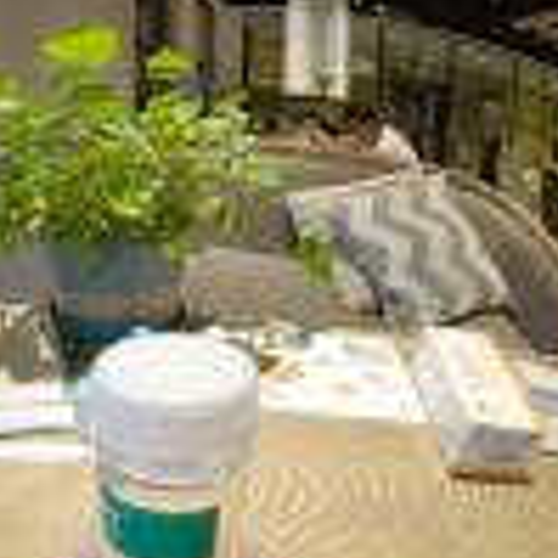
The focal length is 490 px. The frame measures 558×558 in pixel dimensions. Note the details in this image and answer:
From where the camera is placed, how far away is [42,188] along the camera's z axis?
0.368 metres

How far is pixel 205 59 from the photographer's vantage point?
5.343m

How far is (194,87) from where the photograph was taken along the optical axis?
5.046 metres

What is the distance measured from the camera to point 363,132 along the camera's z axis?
2806 mm

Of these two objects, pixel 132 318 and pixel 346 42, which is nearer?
pixel 132 318

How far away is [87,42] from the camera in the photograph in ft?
1.055

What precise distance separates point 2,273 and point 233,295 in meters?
0.547

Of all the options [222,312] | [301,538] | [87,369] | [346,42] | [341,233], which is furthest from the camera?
[346,42]

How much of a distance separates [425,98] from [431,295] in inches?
212.95

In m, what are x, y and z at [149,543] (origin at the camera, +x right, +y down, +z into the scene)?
(-0.026, 0.055, 0.089)

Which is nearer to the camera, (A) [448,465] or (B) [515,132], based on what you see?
(A) [448,465]

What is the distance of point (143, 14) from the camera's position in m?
3.650

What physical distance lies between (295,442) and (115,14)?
3.250m

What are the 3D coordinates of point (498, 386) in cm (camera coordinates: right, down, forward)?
(18.6, 7.8, 37.4)

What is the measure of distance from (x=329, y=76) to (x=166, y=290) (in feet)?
16.024

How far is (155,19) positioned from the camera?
12.750ft

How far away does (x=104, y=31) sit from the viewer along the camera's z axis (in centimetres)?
32.2

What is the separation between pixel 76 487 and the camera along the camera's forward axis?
27.4cm

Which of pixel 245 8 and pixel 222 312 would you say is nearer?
pixel 222 312

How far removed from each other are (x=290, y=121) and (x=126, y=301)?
12.427 feet

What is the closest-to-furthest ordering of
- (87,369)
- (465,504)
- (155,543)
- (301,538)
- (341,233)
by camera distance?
(155,543), (301,538), (465,504), (87,369), (341,233)

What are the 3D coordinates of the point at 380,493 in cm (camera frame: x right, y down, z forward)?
(7.5, 14.1, 31.3)

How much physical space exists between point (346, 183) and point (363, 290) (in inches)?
14.67
